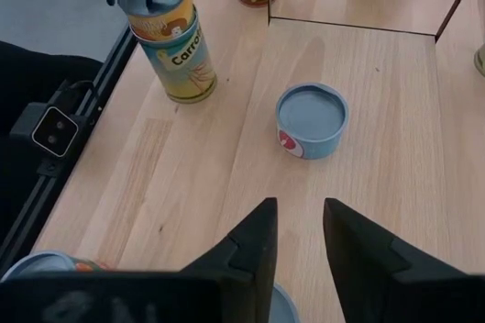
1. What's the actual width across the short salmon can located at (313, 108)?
around 2.4in
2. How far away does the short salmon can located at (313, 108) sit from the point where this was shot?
around 10.9in
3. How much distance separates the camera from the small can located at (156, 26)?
around 10.7in
